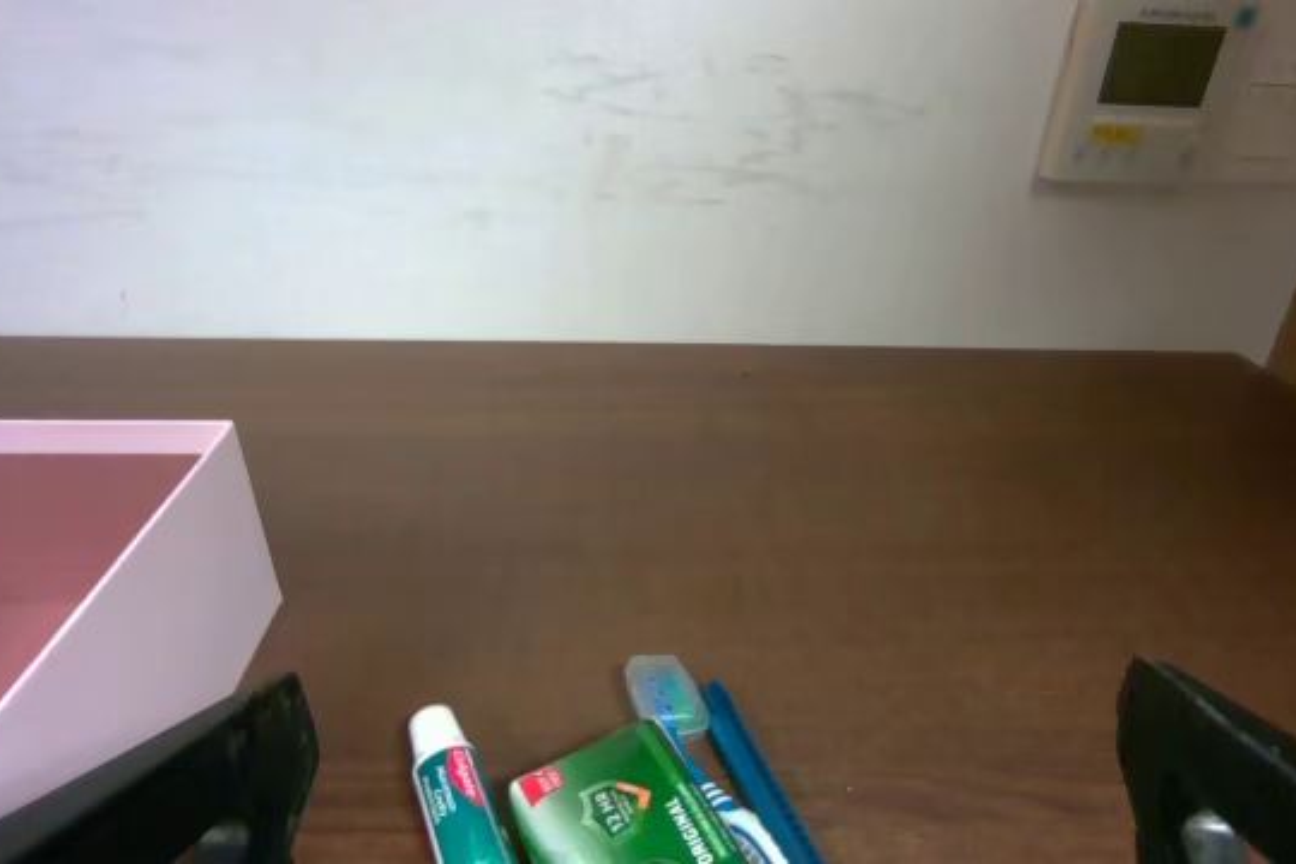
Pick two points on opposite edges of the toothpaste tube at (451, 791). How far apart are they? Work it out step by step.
Real size ≈ 2.1 cm
Opposite edges: (419, 804), (484, 780)
Size in the image = √((484 - 419)² + (804 - 780)²) = 69 px
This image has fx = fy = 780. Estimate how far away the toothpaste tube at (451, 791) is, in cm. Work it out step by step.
Distance from the camera = focal length · real size / size in the image = 780 · 2.1 / 69 = 23.7 cm
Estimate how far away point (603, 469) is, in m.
0.466
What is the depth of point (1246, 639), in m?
0.364
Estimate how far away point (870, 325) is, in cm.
64.5
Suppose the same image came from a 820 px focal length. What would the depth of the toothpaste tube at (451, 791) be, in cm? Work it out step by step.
Distance from the camera = focal length · real size / size in the image = 820 · 2.1 / 69 = 25.0 cm
